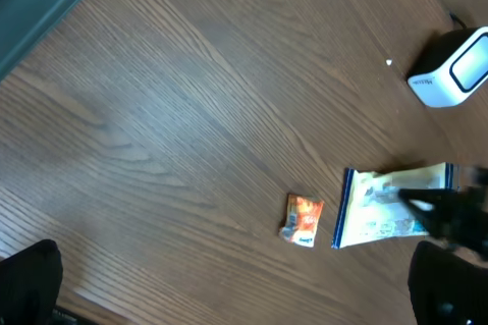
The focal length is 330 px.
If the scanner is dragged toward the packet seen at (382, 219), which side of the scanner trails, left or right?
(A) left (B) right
B
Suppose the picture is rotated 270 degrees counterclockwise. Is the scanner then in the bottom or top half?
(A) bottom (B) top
A
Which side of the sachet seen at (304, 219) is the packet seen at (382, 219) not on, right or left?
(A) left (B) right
A
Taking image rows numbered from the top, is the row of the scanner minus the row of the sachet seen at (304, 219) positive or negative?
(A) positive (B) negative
B
